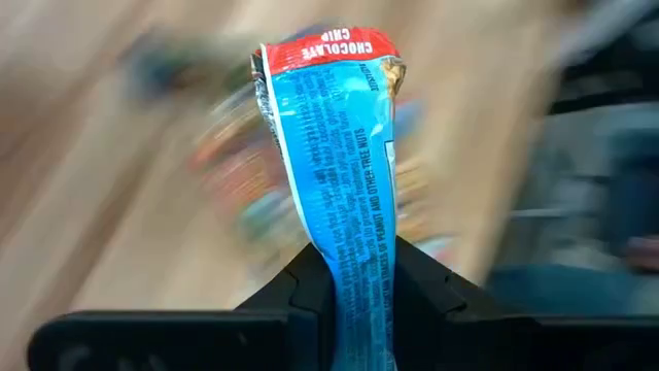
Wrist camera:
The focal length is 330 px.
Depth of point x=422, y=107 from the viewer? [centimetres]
30.0
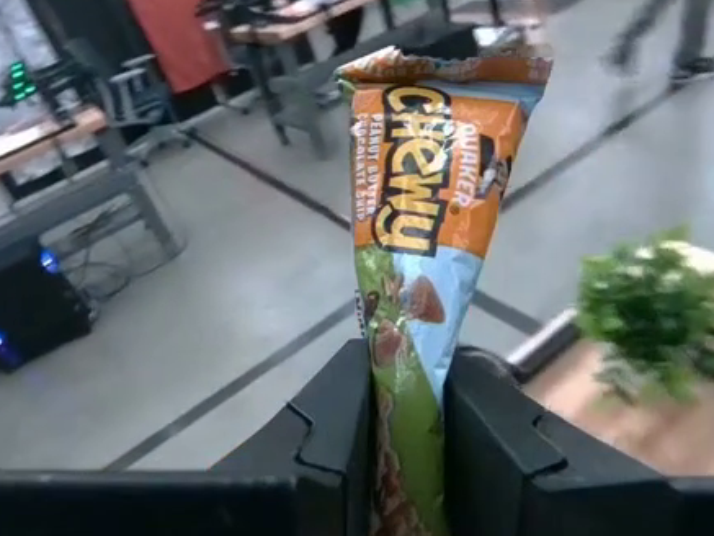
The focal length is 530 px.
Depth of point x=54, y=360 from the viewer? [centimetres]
262.2
